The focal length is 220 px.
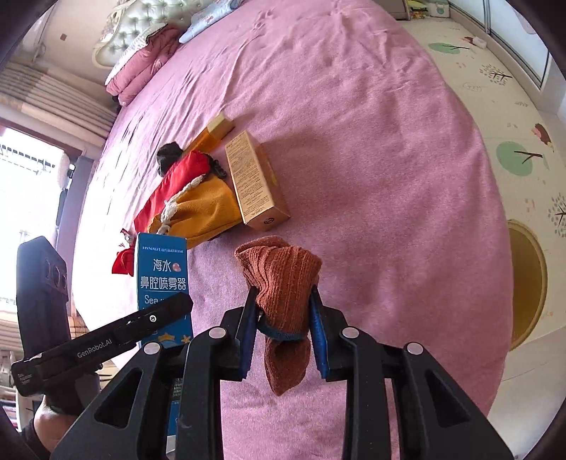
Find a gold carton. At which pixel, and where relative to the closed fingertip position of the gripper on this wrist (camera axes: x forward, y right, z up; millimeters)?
[253,180], offset (89, -30, 95)

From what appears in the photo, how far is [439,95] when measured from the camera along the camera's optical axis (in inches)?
6.77

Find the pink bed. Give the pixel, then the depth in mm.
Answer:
[371, 159], 198 mm

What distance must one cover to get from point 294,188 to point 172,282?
15.7 centimetres

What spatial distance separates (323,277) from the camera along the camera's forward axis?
19.9cm

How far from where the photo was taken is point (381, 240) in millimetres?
181

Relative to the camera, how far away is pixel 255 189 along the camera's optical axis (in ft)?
0.70

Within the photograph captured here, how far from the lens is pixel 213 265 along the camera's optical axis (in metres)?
0.27

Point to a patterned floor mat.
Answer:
(509, 142)

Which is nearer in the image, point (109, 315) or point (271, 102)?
point (271, 102)

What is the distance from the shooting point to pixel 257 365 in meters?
0.21

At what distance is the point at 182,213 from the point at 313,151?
0.17m

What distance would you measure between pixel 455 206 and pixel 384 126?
117 millimetres

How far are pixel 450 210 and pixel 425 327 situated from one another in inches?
4.20

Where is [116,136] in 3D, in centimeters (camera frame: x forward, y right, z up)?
(106.6, -115.9, 71.0)

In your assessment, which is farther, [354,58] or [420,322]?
[354,58]

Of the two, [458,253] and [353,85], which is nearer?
[458,253]

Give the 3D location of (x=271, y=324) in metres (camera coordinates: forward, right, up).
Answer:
(0.097, -0.005, -0.041)

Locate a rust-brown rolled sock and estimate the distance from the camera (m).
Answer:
(283, 280), 0.107 m

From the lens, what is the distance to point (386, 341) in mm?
157

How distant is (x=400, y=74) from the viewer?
19.8 centimetres
